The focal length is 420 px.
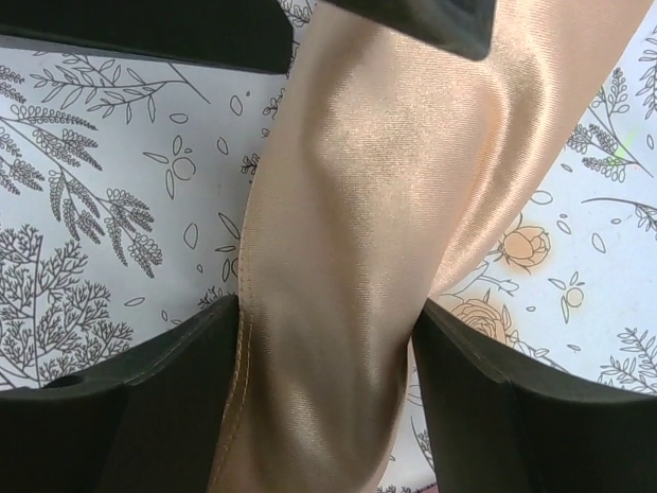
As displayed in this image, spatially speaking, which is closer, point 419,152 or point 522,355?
point 522,355

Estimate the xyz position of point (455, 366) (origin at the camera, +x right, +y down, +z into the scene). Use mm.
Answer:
(30, 28, 97)

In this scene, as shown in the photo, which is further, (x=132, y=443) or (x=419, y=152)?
(x=419, y=152)

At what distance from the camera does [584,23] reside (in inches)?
4.76

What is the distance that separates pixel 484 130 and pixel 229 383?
4.32 inches

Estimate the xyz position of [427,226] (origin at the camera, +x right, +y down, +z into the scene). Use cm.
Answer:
(2.8, -0.6, 11.9)

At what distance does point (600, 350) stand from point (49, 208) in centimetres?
21.8

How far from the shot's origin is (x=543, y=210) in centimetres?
16.2

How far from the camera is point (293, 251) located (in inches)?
4.81

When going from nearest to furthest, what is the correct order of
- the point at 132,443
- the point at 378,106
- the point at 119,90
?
the point at 132,443, the point at 378,106, the point at 119,90

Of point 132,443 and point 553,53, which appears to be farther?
point 553,53

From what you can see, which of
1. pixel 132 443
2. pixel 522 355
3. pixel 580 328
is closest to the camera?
pixel 132 443

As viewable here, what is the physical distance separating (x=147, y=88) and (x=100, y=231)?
53mm

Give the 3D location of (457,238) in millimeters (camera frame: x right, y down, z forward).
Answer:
(40, -3, 130)

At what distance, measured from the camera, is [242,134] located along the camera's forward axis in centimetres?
15.0

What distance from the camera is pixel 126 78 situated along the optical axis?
0.477 ft

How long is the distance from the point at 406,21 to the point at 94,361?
0.507 feet

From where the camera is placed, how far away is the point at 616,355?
0.168 metres

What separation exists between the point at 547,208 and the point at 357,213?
9.1 centimetres

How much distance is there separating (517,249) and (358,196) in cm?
8.2

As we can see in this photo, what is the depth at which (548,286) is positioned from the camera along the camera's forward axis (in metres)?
0.164

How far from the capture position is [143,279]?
0.150 m

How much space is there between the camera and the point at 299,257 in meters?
0.122
